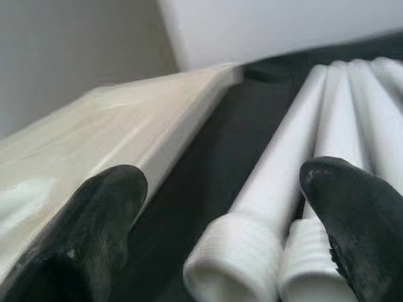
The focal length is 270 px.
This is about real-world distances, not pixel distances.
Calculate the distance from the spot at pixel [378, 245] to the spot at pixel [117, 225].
around 2.5 inches
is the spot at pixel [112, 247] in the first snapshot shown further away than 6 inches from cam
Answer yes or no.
no
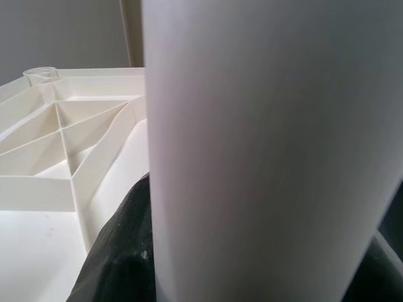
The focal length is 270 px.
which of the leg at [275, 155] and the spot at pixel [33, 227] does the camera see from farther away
the spot at pixel [33, 227]
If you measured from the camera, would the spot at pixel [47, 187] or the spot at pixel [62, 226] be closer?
the spot at pixel [62, 226]
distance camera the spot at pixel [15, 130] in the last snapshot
around 11.2 inches
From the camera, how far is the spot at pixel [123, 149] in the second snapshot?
around 10.6 inches
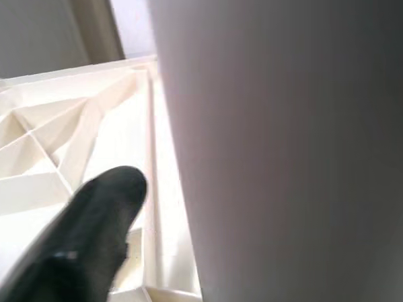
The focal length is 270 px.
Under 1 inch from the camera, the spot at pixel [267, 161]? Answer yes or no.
no
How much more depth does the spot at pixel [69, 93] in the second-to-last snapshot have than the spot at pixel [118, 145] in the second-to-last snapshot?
around 5.5 inches
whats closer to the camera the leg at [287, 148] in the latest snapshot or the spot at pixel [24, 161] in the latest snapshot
the leg at [287, 148] in the latest snapshot
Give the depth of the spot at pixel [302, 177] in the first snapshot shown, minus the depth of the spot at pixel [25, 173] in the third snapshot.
-5.6 inches
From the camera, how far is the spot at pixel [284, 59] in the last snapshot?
around 1.7 inches
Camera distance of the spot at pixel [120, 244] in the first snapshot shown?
around 3.0 inches
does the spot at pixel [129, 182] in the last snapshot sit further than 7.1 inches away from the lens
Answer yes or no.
no
